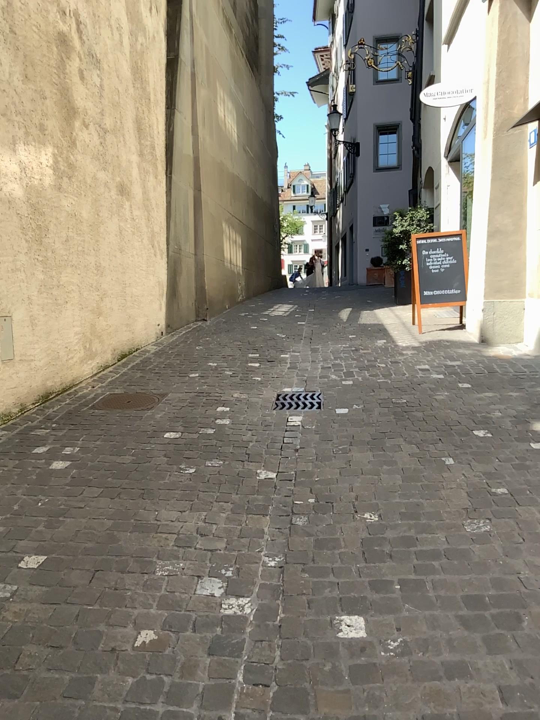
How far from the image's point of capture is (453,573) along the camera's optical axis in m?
2.26

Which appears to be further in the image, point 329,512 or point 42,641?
point 329,512

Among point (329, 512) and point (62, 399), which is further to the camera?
point (62, 399)

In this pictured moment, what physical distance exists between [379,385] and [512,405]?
1079 mm

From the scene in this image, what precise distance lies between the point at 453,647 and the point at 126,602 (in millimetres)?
1117

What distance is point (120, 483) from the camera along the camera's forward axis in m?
3.12

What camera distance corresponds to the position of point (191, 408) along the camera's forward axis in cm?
447

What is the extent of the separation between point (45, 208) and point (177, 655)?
3.66 m

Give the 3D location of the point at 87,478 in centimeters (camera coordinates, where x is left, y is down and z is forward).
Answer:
(98, 64, 319)

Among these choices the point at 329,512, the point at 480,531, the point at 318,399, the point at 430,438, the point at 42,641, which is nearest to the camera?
the point at 42,641

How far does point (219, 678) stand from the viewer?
180 centimetres

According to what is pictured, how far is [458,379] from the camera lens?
491 centimetres

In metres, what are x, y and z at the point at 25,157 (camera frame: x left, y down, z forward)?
(1.76, -1.44, 4.30)

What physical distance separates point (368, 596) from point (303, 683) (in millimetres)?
470

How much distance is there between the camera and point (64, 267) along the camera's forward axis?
485 cm

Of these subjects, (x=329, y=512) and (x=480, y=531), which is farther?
(x=329, y=512)

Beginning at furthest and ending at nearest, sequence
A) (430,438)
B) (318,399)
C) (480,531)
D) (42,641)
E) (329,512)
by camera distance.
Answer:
(318,399) → (430,438) → (329,512) → (480,531) → (42,641)

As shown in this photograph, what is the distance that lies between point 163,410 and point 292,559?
2215 millimetres

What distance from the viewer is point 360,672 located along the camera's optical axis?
180cm

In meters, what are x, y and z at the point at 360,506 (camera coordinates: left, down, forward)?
(-0.42, 0.70, 2.84)

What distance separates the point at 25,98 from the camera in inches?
173

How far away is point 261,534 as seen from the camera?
2627mm

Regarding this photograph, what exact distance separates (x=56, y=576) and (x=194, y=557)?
1.74ft
